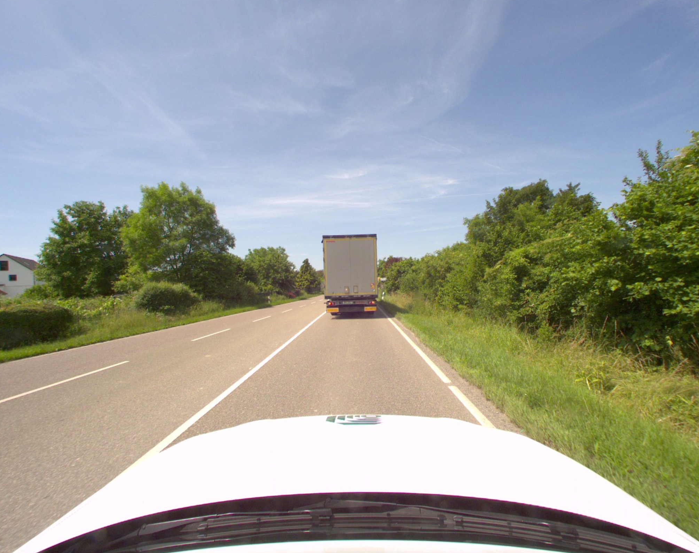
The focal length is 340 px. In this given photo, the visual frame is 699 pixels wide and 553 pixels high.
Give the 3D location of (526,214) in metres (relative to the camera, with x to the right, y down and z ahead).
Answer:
(19.50, -6.75, 37.57)

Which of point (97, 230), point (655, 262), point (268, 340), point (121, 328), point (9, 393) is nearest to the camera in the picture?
point (9, 393)

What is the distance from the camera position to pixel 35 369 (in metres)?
7.19

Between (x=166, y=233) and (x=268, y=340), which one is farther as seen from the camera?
(x=166, y=233)

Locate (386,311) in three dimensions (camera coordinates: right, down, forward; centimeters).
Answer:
(221, 208, 2025)

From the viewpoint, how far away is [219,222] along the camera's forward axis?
31.1 m

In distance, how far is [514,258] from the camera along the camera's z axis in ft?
33.8

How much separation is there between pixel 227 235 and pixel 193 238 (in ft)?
12.2

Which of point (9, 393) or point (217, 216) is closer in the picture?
point (9, 393)

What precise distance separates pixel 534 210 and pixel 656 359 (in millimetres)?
34446

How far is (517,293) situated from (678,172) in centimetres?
457

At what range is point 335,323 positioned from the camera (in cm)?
1429

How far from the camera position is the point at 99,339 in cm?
1173

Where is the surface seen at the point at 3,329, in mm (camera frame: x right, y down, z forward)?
(-12051, 1835, 11677)

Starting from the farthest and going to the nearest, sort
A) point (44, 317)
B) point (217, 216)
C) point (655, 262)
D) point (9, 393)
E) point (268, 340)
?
1. point (217, 216)
2. point (44, 317)
3. point (268, 340)
4. point (655, 262)
5. point (9, 393)

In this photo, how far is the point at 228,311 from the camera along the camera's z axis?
2435 centimetres

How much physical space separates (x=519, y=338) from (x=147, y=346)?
10.4 m

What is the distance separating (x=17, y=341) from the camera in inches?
475

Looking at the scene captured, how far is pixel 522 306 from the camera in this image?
34.2 ft

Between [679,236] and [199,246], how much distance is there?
33.4 metres

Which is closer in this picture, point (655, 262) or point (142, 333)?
point (655, 262)

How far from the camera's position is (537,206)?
37.4 metres

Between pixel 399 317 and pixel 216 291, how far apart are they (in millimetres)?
18121
